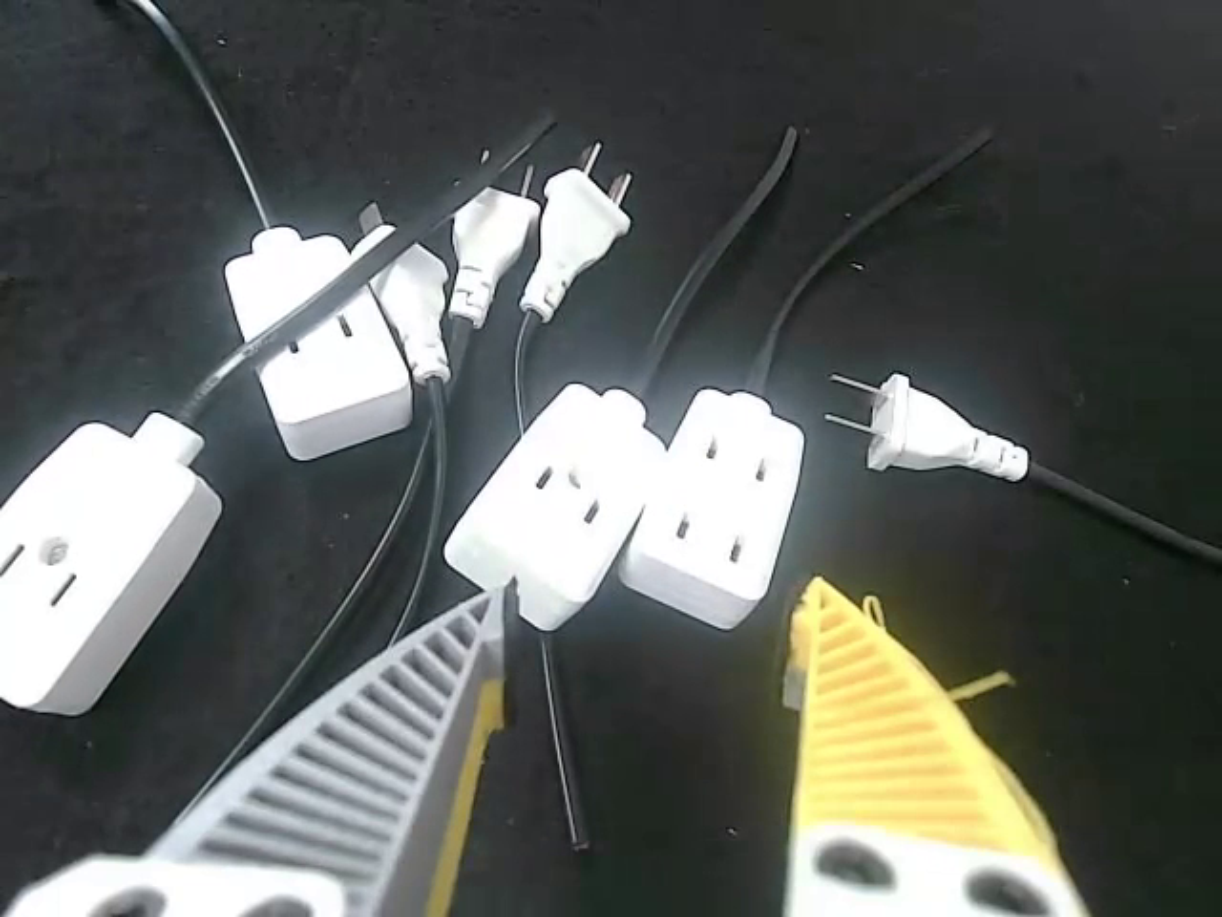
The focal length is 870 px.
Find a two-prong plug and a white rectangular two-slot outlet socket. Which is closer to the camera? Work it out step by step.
Two-prong plug: pixel (583, 220), depth ≈ 23.5 cm
White rectangular two-slot outlet socket: pixel (701, 553), depth ≈ 18.1 cm
Compare the depths: 18.1 < 23.5
Closer: white rectangular two-slot outlet socket
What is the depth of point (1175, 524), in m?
0.229
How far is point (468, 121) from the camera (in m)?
0.267
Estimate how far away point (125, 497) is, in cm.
17.0
